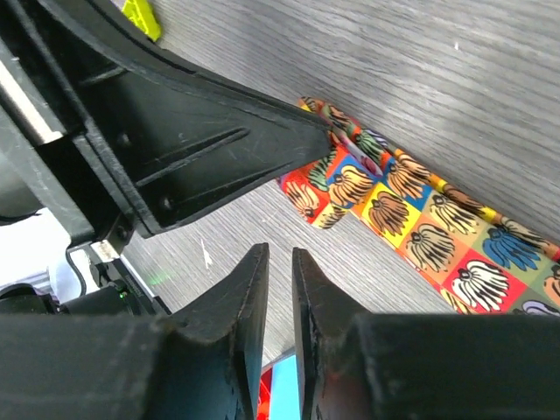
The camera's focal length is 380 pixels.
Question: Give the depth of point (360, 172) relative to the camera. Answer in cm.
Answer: 15.9 centimetres or so.

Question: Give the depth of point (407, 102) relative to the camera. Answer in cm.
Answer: 15.2 centimetres or so.

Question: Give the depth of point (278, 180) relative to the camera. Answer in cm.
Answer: 18.7 centimetres or so.

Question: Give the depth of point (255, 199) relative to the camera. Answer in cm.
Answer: 23.3 centimetres or so.

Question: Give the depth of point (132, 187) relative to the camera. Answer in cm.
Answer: 14.0 centimetres or so.

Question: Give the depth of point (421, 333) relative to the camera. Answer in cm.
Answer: 3.3 centimetres or so.

